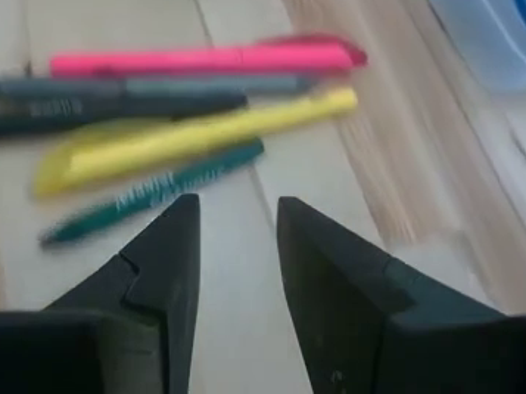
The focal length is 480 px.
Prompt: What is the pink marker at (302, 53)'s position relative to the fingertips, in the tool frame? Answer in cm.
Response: Estimate: 3.5 cm right, 1.5 cm up and 10.8 cm forward.

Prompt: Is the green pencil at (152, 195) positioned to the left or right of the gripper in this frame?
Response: Should be left.

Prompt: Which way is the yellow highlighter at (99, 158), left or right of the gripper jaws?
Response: It's left for the yellow highlighter at (99, 158).

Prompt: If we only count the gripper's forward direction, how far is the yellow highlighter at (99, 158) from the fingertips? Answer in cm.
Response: About 5.0 cm.

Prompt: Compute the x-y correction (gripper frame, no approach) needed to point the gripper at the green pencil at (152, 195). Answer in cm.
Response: In the gripper frame, pointing the fingers straight at the green pencil at (152, 195) calls for a shift of 2.5 cm left and 2.2 cm down.

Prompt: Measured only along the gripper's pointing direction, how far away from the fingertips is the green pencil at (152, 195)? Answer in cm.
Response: Approx. 5.1 cm.

